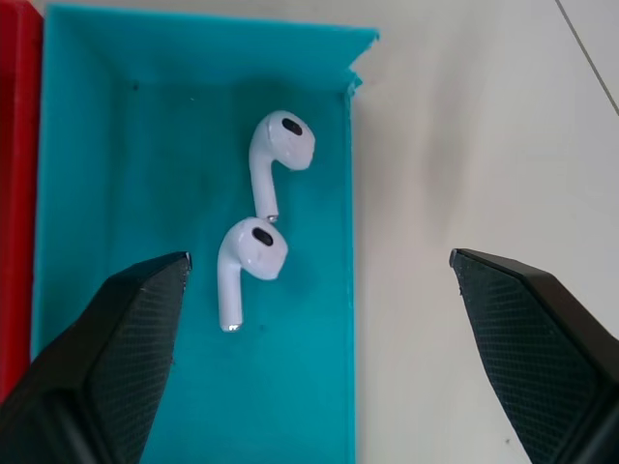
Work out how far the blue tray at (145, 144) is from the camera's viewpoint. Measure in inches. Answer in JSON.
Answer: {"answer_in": 6.6}
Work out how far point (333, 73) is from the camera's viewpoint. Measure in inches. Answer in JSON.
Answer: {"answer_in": 6.4}
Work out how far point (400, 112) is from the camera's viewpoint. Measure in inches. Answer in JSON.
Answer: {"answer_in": 7.3}
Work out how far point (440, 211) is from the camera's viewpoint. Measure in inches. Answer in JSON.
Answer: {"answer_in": 7.3}
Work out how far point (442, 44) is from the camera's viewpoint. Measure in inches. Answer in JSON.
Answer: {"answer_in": 7.6}
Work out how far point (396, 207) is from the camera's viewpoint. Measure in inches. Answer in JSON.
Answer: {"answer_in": 7.2}
